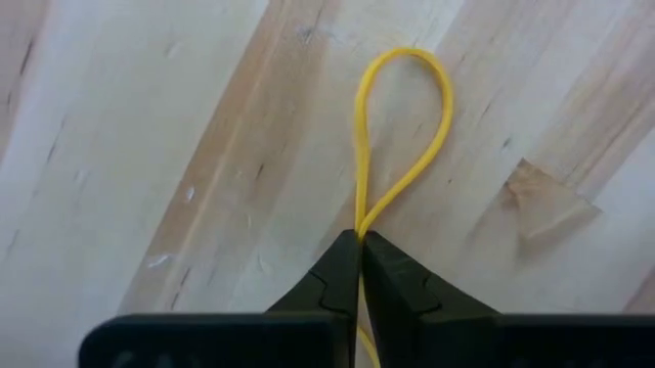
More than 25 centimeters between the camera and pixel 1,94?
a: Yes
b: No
b
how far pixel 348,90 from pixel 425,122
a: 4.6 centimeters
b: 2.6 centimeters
b
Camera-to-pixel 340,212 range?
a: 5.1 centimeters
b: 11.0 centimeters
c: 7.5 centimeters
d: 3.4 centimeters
b
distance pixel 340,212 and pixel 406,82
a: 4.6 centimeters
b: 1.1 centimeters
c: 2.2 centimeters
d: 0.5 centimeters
a
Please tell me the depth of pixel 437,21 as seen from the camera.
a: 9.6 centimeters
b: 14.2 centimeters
a
